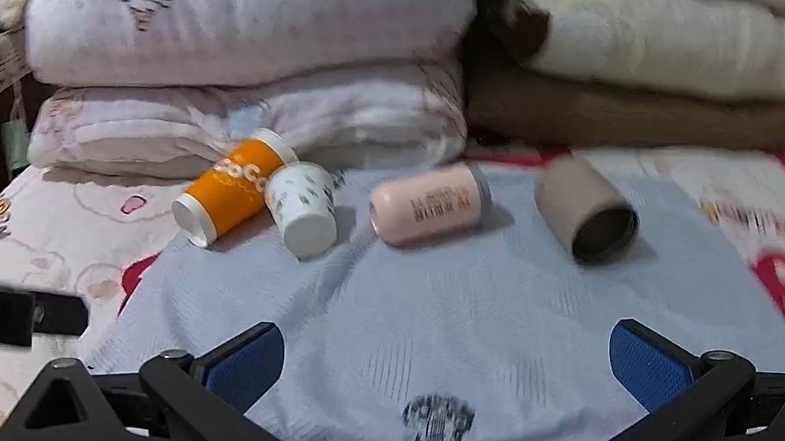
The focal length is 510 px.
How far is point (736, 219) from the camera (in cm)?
60.1
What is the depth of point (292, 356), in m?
0.37
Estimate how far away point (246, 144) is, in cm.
53.9
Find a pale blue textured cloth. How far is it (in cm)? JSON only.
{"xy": [461, 351], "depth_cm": 39.2}
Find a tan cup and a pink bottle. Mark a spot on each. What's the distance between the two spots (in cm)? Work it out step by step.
Tan cup: pixel (583, 209), depth ≈ 45.5 cm
Pink bottle: pixel (420, 207), depth ≈ 48.6 cm
Offset in the image plane ≈ 15.0 cm
Depth offset = 48.6 - 45.5 = 3.1 cm
Straight-line distance = √(offset in the image plane² + depth offset²) = √(15.0² + 3.1²) = 15.3 cm
